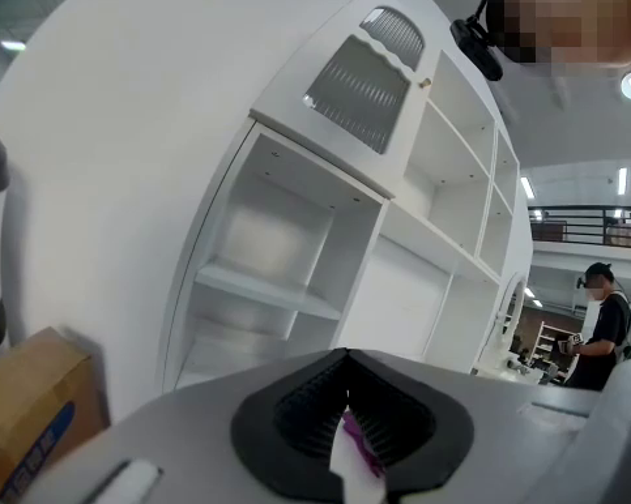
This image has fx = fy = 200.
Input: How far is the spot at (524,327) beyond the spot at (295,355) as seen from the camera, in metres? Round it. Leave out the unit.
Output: 3.98
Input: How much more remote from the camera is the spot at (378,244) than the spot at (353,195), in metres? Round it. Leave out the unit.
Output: 0.28
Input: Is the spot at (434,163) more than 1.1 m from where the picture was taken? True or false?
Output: false
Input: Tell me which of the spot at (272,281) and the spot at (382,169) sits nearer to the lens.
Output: spot at (382,169)
